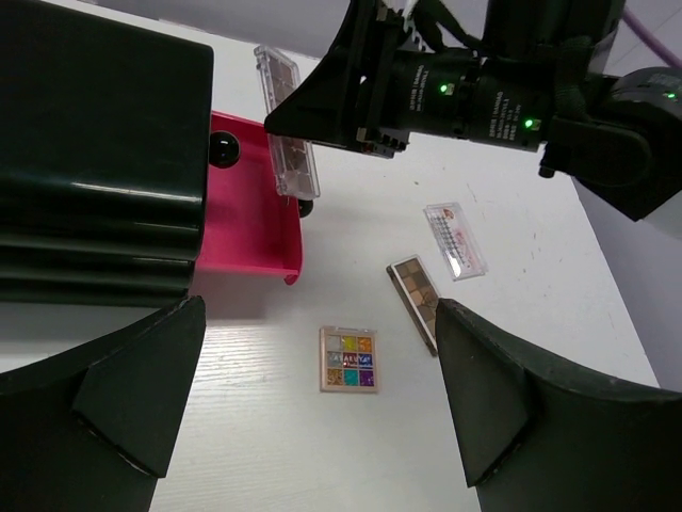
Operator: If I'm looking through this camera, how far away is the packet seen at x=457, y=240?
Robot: 62.7 cm
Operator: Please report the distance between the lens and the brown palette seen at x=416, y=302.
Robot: 54.3 cm
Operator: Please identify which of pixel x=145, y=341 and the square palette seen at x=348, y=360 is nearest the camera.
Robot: pixel x=145, y=341
